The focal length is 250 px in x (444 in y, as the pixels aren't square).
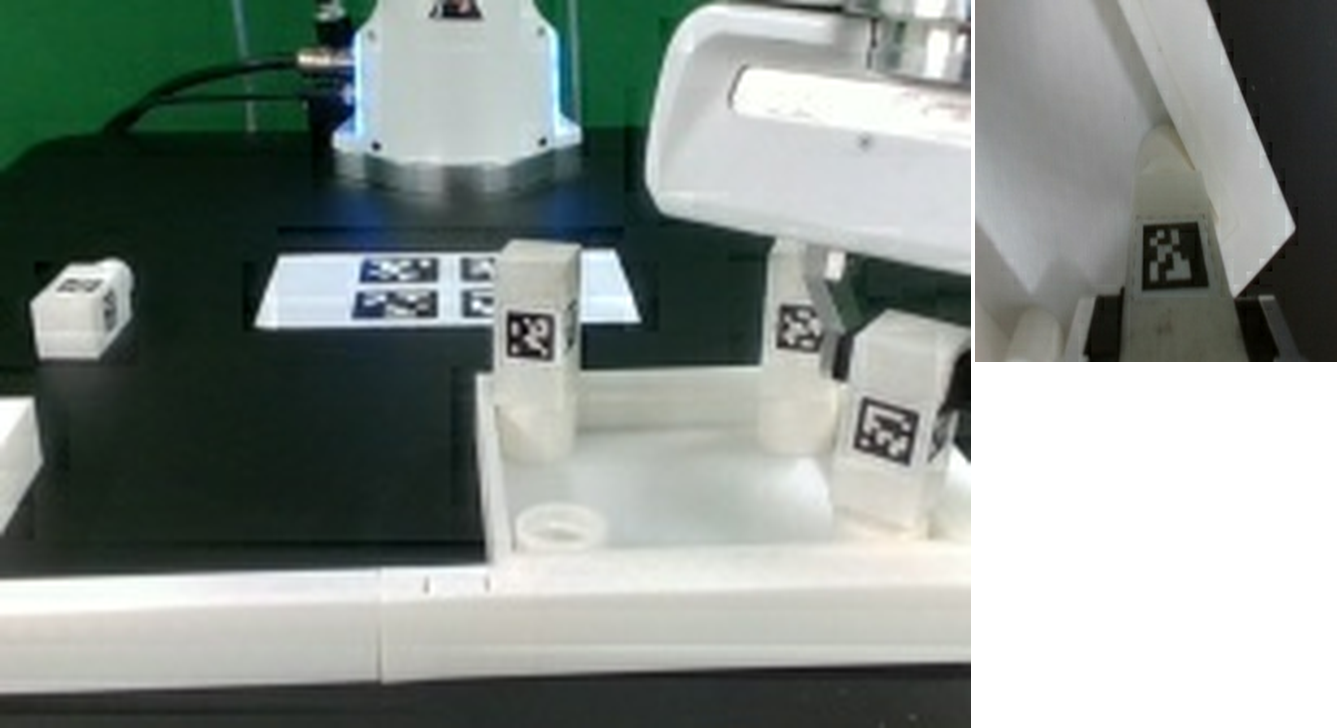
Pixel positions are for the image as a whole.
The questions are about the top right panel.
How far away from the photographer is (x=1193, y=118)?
115 millimetres

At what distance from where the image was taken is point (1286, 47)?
133 millimetres

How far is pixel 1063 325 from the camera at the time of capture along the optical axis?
17.8 centimetres

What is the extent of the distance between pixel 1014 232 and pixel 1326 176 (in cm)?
19.1

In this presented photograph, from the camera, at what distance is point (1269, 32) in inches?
5.19

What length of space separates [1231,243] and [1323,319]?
9.7 cm

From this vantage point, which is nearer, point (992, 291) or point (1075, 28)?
point (1075, 28)

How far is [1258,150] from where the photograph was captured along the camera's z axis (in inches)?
4.63

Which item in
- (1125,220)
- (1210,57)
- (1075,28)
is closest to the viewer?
(1210,57)

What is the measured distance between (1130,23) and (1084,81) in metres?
0.044

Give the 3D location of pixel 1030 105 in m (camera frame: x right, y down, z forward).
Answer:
(-0.071, -0.023, 0.142)

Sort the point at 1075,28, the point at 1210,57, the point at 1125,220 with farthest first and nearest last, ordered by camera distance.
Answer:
the point at 1125,220 → the point at 1075,28 → the point at 1210,57

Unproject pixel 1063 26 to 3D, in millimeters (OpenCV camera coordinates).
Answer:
(-49, -44, 131)

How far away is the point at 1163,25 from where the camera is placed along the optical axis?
0.345 ft

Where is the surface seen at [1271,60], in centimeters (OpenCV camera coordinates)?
(5.9, -3.5, 13.5)

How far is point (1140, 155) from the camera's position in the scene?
13.8cm

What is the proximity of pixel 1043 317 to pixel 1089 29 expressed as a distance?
4.44 inches

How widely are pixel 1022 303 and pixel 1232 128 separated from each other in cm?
15.2

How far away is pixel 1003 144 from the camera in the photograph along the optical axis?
148 mm

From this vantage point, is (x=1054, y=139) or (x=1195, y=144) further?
(x=1054, y=139)

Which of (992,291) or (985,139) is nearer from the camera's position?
(985,139)

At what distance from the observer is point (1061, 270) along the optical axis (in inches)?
6.62

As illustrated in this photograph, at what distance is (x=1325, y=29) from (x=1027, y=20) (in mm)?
152
